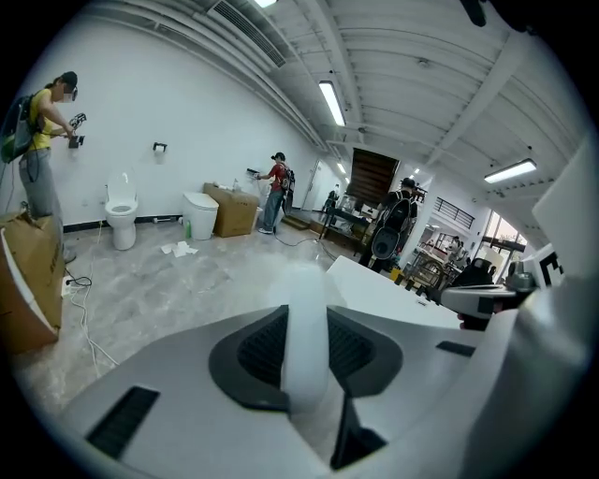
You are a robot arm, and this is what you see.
(1) In three-dimensional space, how far apart are the point at 352,245 and the point at 342,268 in m? Answer in JSON.
Solution: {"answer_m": 2.70}
(2) distance from camera to the point at 237,268 in m? Answer in JSON.
Solution: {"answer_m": 1.40}
(3) How far back from the lens is the point at 342,268 in m? Answer in JSON.
Solution: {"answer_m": 0.97}
(4) depth from camera for the point at 298,142
[m] Answer in JSON.
Solution: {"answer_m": 3.36}
(5) Depth reading at the point at 294,165 in m? Answer in JSON.
Solution: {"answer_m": 3.70}
(6) Which of these two is further from the camera: the point at 333,221, the point at 202,172? Answer in JSON.
Solution: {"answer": "point at 333,221"}
